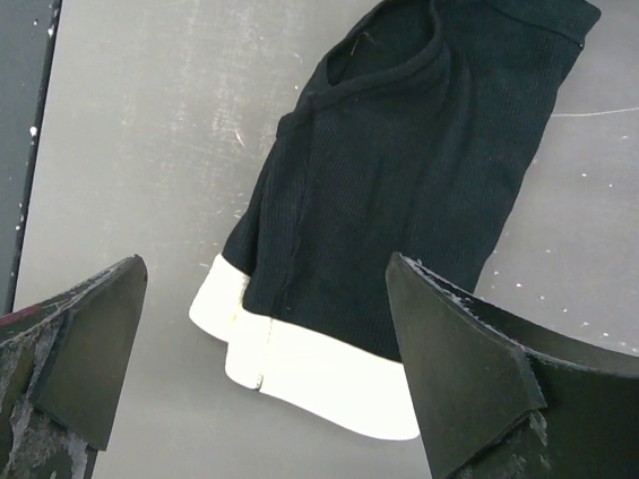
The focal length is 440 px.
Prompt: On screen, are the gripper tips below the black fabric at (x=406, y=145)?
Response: Yes

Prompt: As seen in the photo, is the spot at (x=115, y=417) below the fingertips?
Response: Yes

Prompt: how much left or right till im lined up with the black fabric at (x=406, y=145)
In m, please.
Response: Right by 0.073 metres

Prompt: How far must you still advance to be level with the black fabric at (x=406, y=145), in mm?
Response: About 97 millimetres

